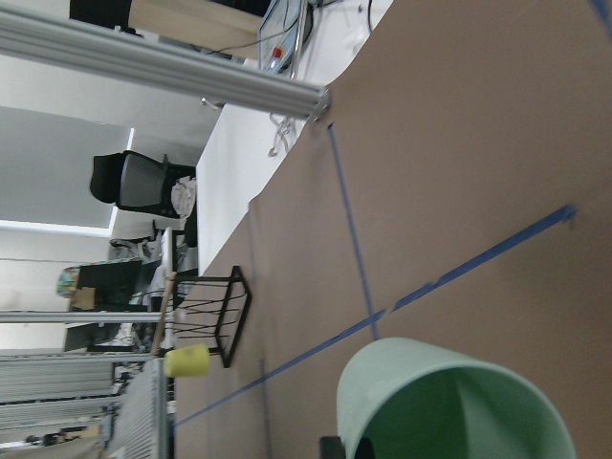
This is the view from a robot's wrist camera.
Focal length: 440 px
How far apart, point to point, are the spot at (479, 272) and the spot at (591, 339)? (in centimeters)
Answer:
About 12.5 cm
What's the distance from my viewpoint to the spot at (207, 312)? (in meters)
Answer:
About 1.263 m
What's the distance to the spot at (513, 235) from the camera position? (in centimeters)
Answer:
About 43.0 cm
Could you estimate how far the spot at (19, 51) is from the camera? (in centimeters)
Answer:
About 57.8 cm
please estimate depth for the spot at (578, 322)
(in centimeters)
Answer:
About 36.8 cm
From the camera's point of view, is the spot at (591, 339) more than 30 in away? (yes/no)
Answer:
No
